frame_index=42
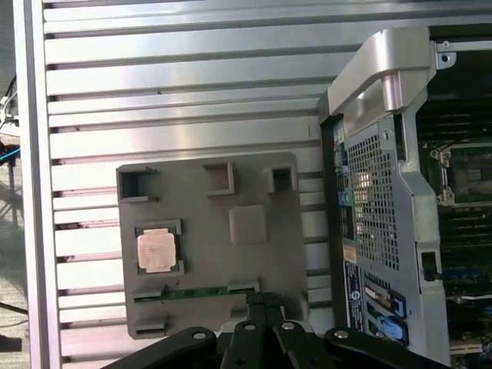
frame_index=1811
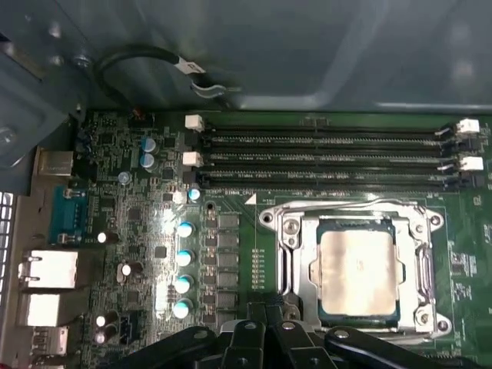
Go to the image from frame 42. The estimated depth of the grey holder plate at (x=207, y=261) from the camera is 0.36m.
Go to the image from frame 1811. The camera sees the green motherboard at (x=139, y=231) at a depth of 0.17m.
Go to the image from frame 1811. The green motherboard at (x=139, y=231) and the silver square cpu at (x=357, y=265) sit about 0.12m from each other.
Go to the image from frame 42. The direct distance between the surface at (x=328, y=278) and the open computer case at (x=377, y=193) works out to 0.15m.
